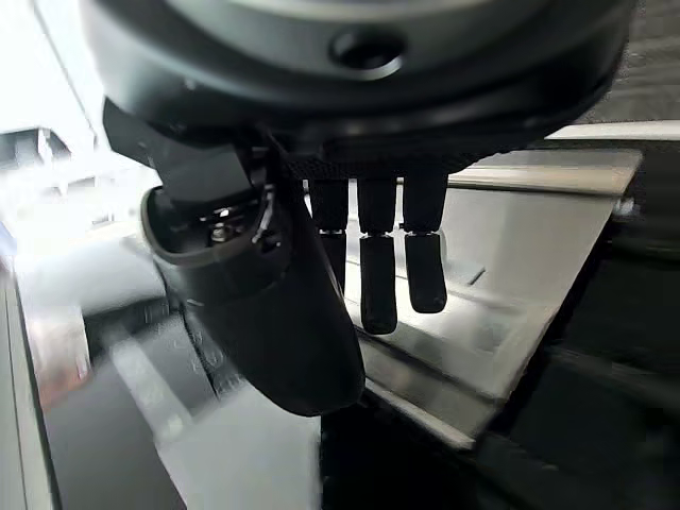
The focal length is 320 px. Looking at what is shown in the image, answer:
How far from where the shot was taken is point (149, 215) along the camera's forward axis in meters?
0.06

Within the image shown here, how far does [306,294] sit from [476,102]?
0.05 metres

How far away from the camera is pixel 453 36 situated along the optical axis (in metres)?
0.04

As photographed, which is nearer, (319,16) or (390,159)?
(319,16)

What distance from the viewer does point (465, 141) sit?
2.20 inches

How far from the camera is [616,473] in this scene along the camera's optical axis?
0.346 ft

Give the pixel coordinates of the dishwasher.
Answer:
(510, 352)

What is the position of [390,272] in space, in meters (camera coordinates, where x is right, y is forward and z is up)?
(0.023, 0.146, -0.002)

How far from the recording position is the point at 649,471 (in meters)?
0.10

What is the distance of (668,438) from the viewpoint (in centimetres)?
11.0

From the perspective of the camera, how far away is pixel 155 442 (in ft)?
0.45

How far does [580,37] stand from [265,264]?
5.9 cm

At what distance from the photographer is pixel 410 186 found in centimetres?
14.0

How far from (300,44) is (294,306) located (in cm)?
4.8

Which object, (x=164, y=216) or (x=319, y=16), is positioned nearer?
(x=319, y=16)

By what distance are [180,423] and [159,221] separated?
12.1cm

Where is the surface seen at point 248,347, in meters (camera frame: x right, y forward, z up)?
(-0.021, 0.073, -0.018)

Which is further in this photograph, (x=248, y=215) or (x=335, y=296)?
(x=335, y=296)
